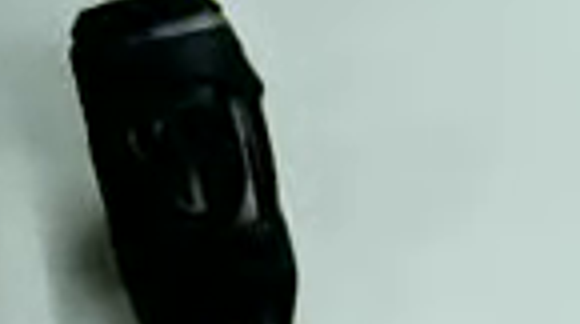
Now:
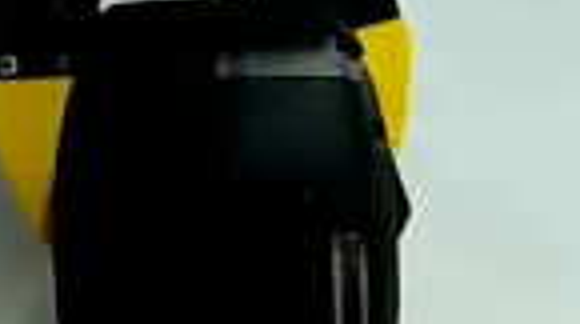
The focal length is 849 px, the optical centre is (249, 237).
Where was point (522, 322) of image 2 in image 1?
[353, 141]
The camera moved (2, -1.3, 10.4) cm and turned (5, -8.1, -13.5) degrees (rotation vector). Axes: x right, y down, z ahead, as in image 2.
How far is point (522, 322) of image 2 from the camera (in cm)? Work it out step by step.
In image 1: (353, 141)
Lens distortion: too large to triangulate
Depth ≈ 18.5 cm
